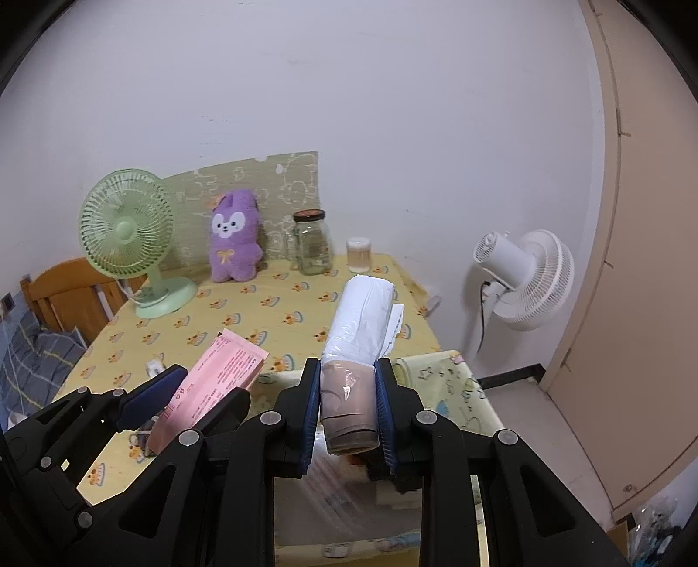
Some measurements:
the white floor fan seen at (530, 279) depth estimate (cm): 56.2
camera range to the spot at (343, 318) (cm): 12.7
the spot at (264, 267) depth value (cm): 67.0
